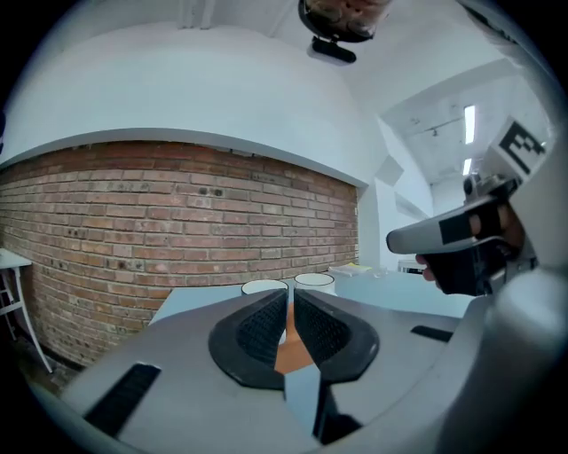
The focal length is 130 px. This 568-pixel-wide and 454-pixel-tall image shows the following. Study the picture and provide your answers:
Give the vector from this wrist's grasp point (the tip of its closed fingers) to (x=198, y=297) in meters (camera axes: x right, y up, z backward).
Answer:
(-0.342, -0.217, -0.308)

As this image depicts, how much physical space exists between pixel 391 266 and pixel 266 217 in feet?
3.658

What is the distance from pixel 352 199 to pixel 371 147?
487 mm

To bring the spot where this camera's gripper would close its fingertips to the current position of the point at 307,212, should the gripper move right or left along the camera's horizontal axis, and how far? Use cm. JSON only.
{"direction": "right", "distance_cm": 11.8}

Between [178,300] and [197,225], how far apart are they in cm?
31.2

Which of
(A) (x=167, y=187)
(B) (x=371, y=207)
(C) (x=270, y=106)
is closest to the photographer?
(A) (x=167, y=187)

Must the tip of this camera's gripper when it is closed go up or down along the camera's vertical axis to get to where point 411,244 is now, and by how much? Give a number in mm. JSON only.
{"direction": "up", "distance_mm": 36}

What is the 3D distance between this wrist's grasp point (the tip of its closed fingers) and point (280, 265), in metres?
0.614

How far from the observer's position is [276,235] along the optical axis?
27.66 inches

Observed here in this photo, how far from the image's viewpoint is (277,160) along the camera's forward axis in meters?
0.736

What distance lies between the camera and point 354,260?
1.004 metres

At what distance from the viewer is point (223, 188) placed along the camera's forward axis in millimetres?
590

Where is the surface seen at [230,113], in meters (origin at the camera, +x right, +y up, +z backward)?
(-0.261, 0.520, -0.485)

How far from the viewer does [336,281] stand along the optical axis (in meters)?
0.645

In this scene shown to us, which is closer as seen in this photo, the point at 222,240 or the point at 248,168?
the point at 222,240

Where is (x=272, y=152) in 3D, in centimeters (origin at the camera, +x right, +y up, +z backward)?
(-6.9, 37.0, -61.7)

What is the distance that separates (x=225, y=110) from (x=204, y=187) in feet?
1.247

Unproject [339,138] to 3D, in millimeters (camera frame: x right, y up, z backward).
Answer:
(377, 629, -827)

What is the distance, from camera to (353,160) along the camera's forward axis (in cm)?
87.7

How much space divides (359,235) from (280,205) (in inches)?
29.20

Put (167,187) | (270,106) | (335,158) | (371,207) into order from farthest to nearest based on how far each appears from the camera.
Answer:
(371,207), (335,158), (270,106), (167,187)

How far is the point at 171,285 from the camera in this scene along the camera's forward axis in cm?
44.8

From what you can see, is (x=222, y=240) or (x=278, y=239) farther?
(x=278, y=239)

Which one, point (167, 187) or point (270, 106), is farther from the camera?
point (270, 106)

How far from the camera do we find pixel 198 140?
0.479 metres

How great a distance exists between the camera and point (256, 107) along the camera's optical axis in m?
0.546

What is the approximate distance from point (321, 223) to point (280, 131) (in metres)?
0.590
